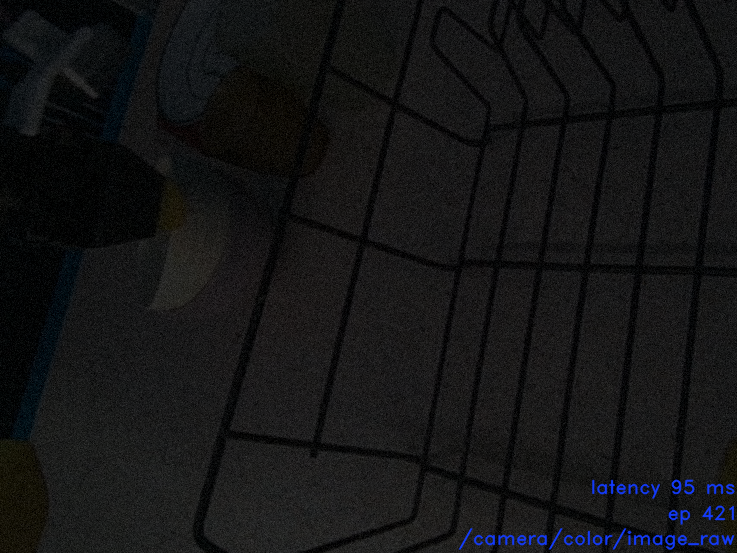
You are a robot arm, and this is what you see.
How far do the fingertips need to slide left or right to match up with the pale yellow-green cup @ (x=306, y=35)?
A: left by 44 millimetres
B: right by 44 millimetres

A: left by 44 millimetres

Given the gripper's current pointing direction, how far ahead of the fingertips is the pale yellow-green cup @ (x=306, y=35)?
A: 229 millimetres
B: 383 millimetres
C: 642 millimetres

B: 383 millimetres

